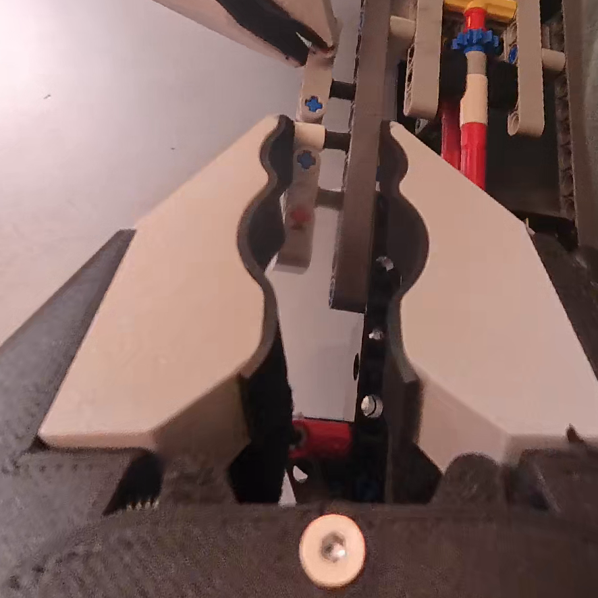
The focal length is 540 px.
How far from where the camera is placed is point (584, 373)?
2.84 inches

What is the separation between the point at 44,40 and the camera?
0.220 meters

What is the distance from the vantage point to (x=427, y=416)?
2.94 inches

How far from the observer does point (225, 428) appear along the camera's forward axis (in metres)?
0.075

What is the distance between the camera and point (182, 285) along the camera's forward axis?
87 millimetres

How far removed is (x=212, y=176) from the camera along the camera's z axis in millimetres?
108

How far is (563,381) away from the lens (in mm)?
72

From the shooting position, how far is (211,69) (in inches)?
8.35

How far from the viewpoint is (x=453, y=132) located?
14.8 cm
